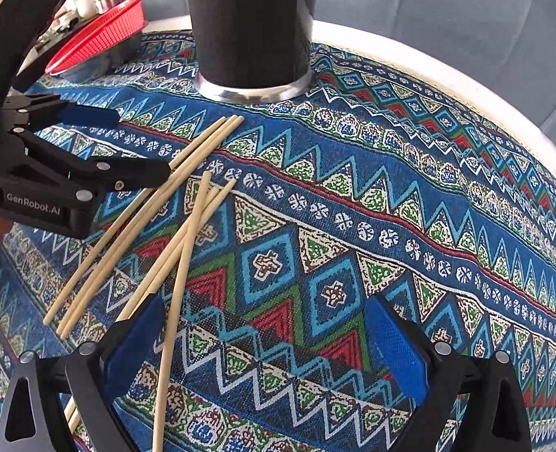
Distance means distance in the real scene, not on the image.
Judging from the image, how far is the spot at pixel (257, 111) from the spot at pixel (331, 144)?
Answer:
About 6.5 cm, straight-line.
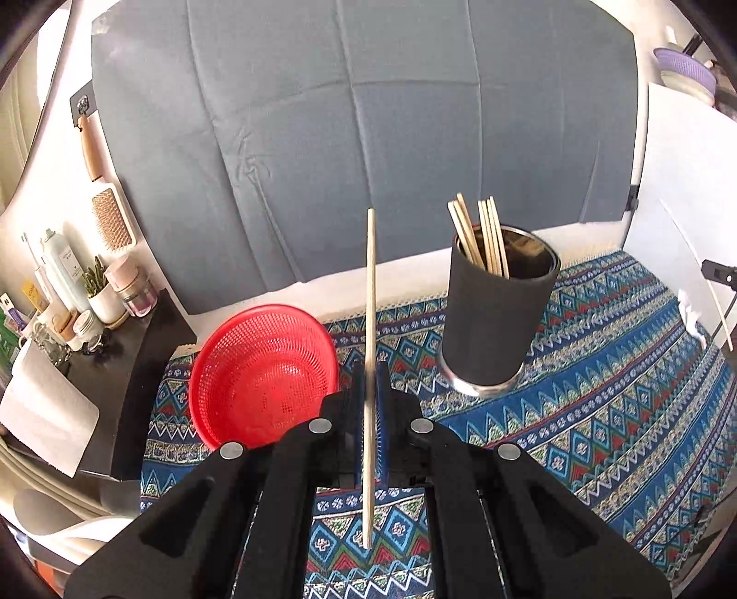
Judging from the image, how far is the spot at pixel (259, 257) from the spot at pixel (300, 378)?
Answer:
About 22.8 cm, straight-line.
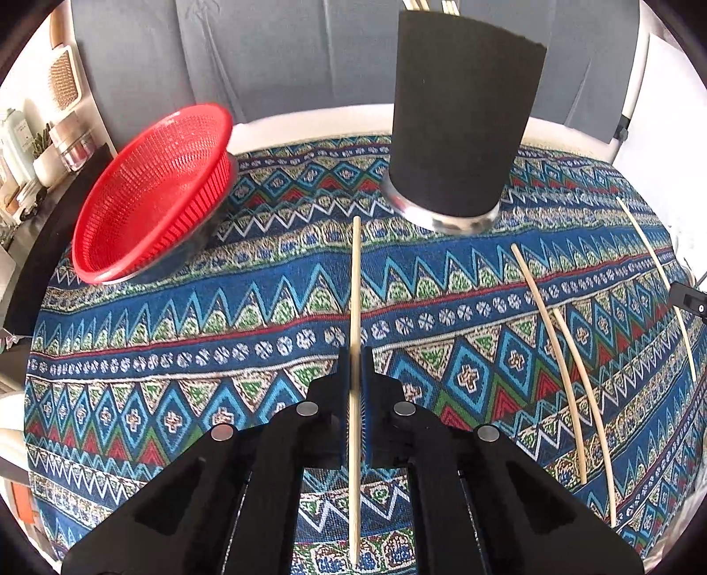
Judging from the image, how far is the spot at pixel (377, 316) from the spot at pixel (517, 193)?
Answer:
About 21.1 cm, straight-line.
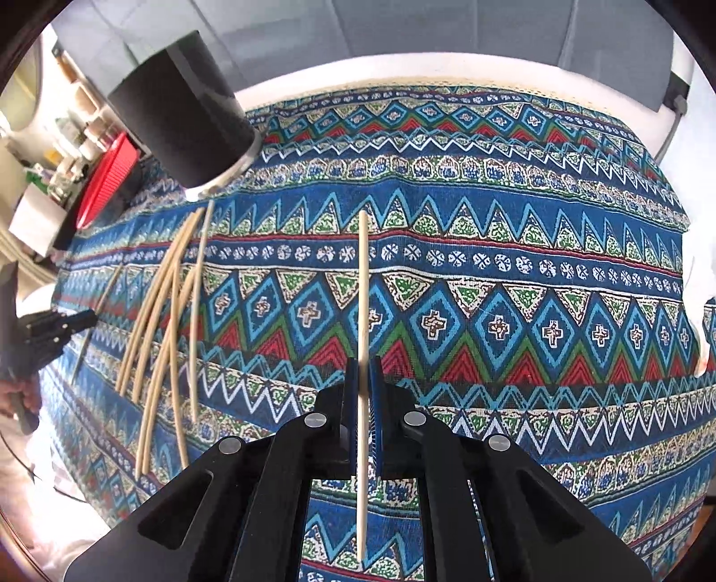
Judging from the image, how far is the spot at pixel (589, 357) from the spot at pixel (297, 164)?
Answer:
About 26.5 cm, straight-line.
